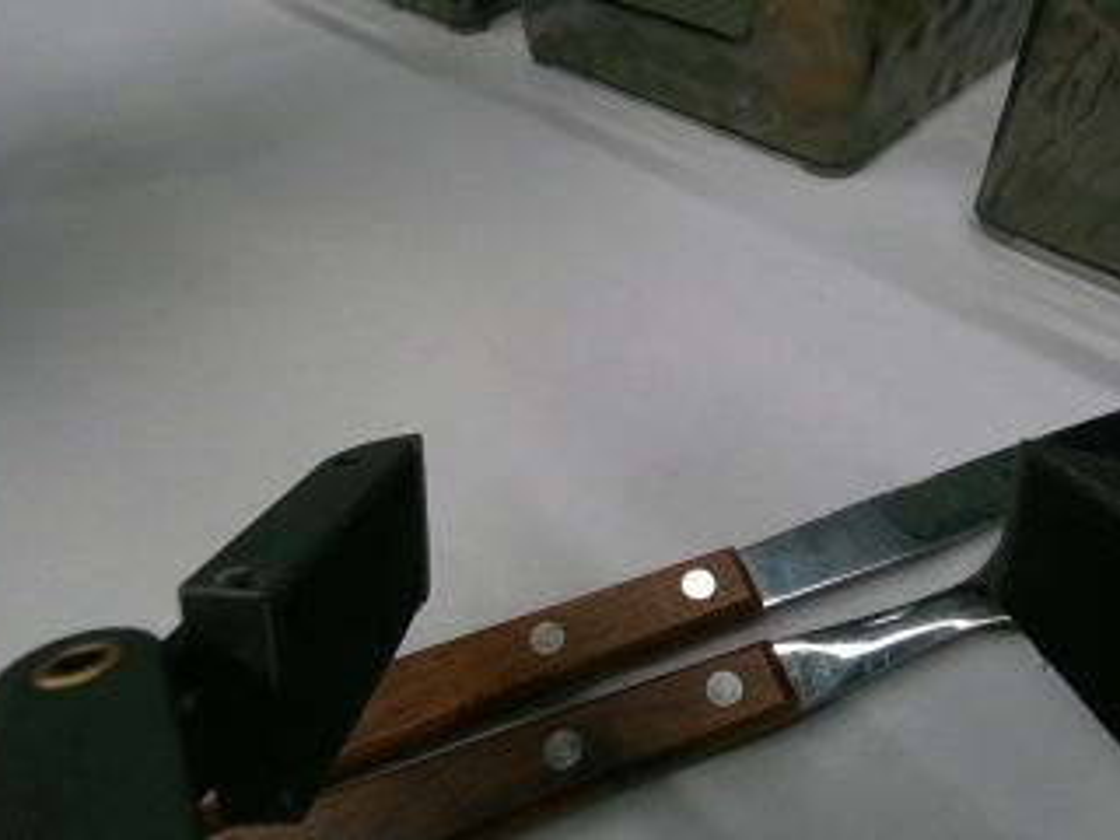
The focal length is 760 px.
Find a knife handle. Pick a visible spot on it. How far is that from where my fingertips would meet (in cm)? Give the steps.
Where the fingertips would meet: at (696, 464), depth ≈ 11.2 cm
Knife handle: at (463, 680), depth ≈ 12.4 cm
Ahead = object depth − fingertip depth = 12.4 − 11.2 = 1.2 cm
Right of the fingertips ≈ -3.7 cm
Down from the fingertips ≈ 3.6 cm
Total distance = √(ahead² + right² + down²) = √(1.2² + (-3.7)² + 3.6²) = 5.3 cm
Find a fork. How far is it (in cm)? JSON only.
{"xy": [558, 761], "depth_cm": 11.5}
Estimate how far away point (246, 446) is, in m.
0.176
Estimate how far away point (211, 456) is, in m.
0.175
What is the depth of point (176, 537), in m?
0.161
